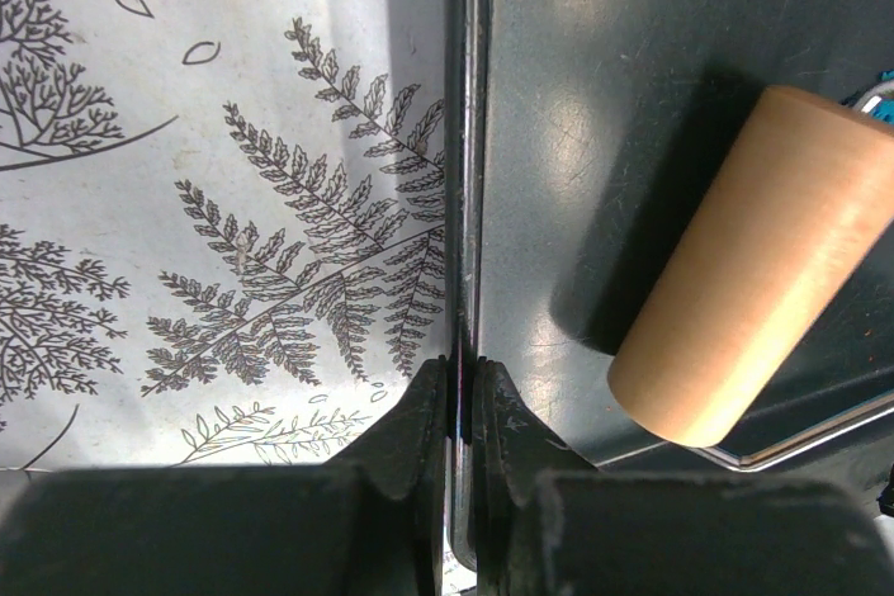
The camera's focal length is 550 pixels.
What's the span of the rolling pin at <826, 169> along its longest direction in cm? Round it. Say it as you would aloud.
nine centimetres
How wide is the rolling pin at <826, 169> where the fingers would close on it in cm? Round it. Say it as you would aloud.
four centimetres
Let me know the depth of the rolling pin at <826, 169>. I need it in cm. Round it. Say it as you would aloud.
twelve centimetres
